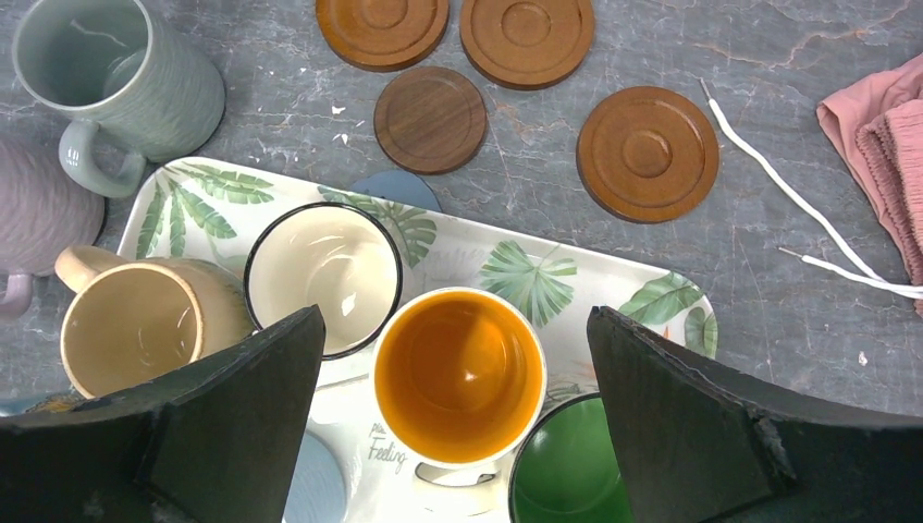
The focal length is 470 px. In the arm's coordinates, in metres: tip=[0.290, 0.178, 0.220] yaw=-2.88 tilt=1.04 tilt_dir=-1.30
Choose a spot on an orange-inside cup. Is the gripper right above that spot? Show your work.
Orange-inside cup: pixel (459, 375)
Spot straight below the gripper: (458, 327)
Offset right in the image ≈ 0.000 m
Offset up in the image ≈ -0.034 m
Image right, in the arm's axes = (cos(yaw), sin(yaw)) = (cos(-2.88), sin(-2.88)) = (-0.966, -0.259)
Image up, in the arm's axes = (-sin(yaw), cos(yaw)) = (0.259, -0.966)
Move = offset right × image right + offset up × image up = 0.000 × (-0.966, -0.259) + (-0.034) × (0.259, -0.966) = (-0.009, 0.033) m
New position = tip + move = (0.290, 0.178) + (-0.009, 0.033) = (0.281, 0.211) m
Length of the move = √((-0.009)² + 0.033²) = 0.034 m
Lined up (within 0.02 m)? 0.034 ≥ 0.02, so no
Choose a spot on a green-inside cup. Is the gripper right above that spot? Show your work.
Green-inside cup: pixel (565, 484)
Spot straight below the gripper: (458, 327)
Offset right in the image ≈ 0.074 m
Offset up in the image ≈ -0.109 m
Image right, in the arm's axes = (cos(yaw), sin(yaw)) = (cos(-2.88), sin(-2.88)) = (-0.966, -0.259)
Image up, in the arm's axes = (-sin(yaw), cos(yaw)) = (0.259, -0.966)
Move = offset right × image right + offset up × image up = 0.074 × (-0.966, -0.259) + (-0.109) × (0.259, -0.966) = (-0.100, 0.086) m
New position = tip + move = (0.290, 0.178) + (-0.100, 0.086) = (0.190, 0.264) m
Length of the move = √((-0.100)² + 0.086²) = 0.132 m
Lined up (within 0.02 m)? 0.132 ≥ 0.02, so no
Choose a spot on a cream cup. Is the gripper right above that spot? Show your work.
Cream cup: pixel (324, 258)
Spot straight below the gripper: (458, 327)
Offset right in the image ≈ -0.086 m
Offset up in the image ≈ 0.043 m
Image right, in the arm's axes = (cos(yaw), sin(yaw)) = (cos(-2.88), sin(-2.88)) = (-0.966, -0.259)
Image up, in the arm's axes = (-sin(yaw), cos(yaw)) = (0.259, -0.966)
Move = offset right × image right + offset up × image up = -0.086 × (-0.966, -0.259) + 0.043 × (0.259, -0.966) = (0.094, -0.019) m
New position = tip + move = (0.290, 0.178) + (0.094, -0.019) = (0.384, 0.159) m
Length of the move = √(0.094² + (-0.019)²) = 0.096 m
Lined up (within 0.02 m)? 0.096 ≥ 0.02, so no
